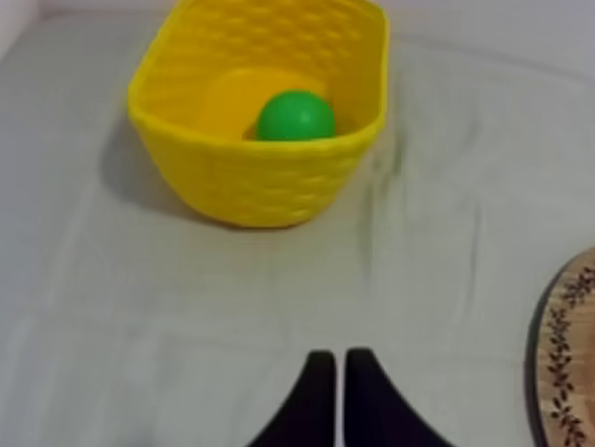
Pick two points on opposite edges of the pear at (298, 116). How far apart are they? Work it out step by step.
Physical span ~ 6.5 cm
Edges: (258, 116), (333, 116)
Apparent span = 333 - 258 = 75 px
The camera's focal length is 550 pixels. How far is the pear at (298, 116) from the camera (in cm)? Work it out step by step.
Depth = focal length * physical span / apparent span = 550 * 6.5 / 75 = 47.7 cm
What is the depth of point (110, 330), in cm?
40.0
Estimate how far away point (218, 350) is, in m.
0.404
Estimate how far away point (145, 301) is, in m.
0.418
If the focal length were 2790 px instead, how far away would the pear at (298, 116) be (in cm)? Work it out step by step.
Depth = focal length * physical span / apparent span = 2790 * 6.5 / 75 = 241.8 cm
